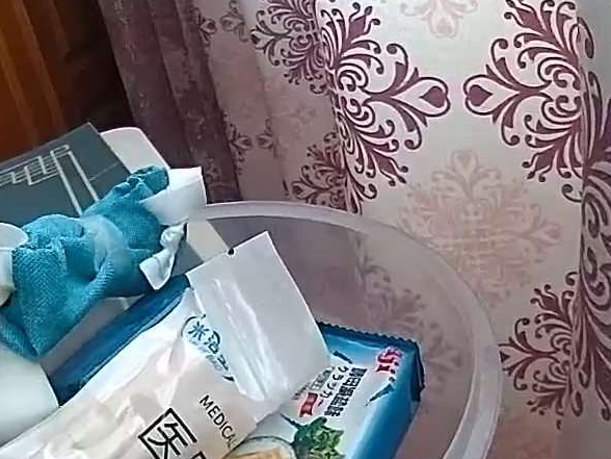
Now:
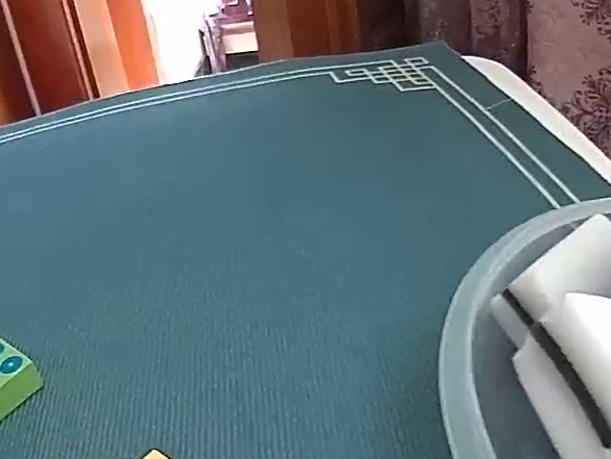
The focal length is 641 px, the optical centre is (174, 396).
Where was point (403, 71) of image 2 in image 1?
[43, 164]
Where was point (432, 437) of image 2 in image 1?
out of view
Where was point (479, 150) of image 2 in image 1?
hidden
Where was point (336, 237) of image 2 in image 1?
out of view
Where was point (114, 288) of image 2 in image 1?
out of view
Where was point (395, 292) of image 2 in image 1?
out of view
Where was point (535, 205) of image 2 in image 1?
hidden
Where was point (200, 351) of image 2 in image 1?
out of view
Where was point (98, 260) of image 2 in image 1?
out of view
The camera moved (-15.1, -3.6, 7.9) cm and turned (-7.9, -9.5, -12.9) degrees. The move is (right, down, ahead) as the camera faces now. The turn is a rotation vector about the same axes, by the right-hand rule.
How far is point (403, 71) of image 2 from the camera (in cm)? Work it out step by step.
Match in image 1: (43, 164)
Lens distortion: too large to triangulate
Depth by eye ≈ 42.6 cm
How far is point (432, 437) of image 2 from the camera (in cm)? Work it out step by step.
Match in image 1: out of view, so can't triangulate
Depth by eye ≈ 19.9 cm
